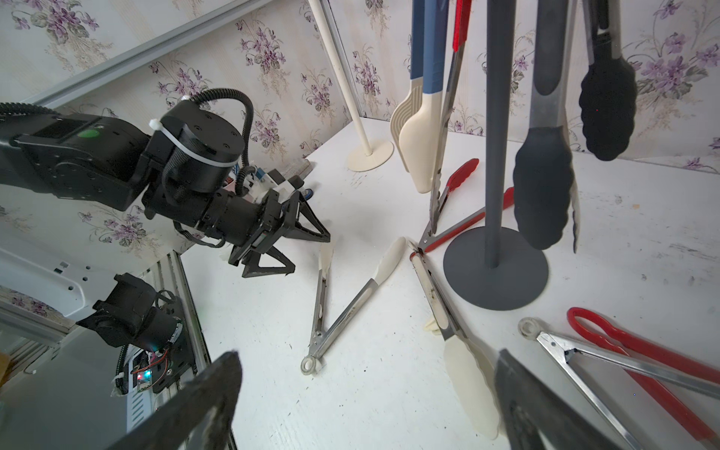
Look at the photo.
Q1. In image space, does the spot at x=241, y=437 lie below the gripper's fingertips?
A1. Yes

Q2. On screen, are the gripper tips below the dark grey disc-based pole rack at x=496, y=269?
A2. Yes

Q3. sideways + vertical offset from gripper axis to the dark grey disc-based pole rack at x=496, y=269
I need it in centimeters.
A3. 19.5 cm right, 13.6 cm down

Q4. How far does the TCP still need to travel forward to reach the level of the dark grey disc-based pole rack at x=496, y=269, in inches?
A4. About 9.7 in

